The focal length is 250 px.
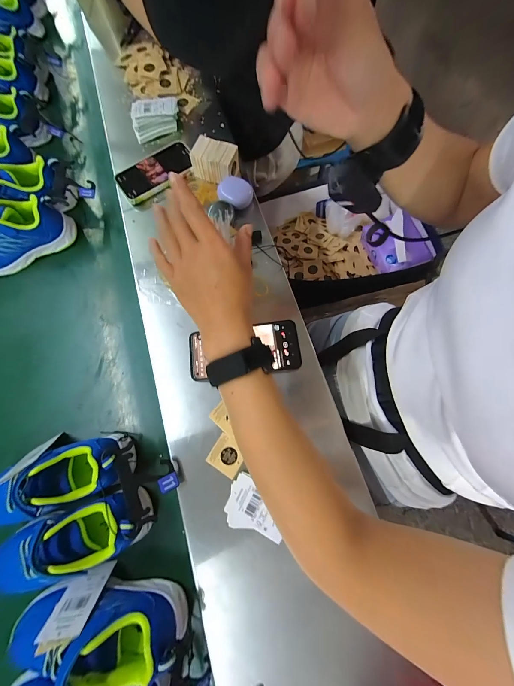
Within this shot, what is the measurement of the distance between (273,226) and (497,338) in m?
0.650

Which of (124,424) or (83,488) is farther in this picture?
(124,424)

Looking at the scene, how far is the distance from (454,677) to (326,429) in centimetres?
54.2

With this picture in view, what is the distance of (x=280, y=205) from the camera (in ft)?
2.169

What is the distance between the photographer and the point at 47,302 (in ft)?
1.475

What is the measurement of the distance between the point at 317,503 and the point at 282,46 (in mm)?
288

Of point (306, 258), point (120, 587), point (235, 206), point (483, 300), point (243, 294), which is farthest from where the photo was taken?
point (306, 258)

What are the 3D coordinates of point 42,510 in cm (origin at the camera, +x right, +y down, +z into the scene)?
(-24.9, 19.4, 29.9)

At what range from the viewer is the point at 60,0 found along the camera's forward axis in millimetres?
1021

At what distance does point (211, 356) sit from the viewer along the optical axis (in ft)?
0.754

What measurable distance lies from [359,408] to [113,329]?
1.324 feet

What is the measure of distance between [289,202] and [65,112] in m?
0.639

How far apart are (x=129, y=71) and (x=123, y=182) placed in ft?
1.050

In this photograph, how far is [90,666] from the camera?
27.8 cm

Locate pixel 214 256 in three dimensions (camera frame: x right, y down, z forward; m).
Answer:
(-0.037, -0.077, 0.226)

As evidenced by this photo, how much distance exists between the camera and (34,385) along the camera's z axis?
0.422 metres

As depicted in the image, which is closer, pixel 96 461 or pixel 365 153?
pixel 365 153

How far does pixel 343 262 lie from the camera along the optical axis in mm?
627

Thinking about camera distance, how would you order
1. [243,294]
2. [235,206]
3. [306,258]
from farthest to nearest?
[306,258] → [235,206] → [243,294]

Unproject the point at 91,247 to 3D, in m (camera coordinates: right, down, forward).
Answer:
(-0.319, -0.185, 0.495)

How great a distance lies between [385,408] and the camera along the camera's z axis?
0.321 metres

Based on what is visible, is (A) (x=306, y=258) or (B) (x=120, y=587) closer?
(B) (x=120, y=587)

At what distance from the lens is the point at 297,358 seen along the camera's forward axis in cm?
36.7
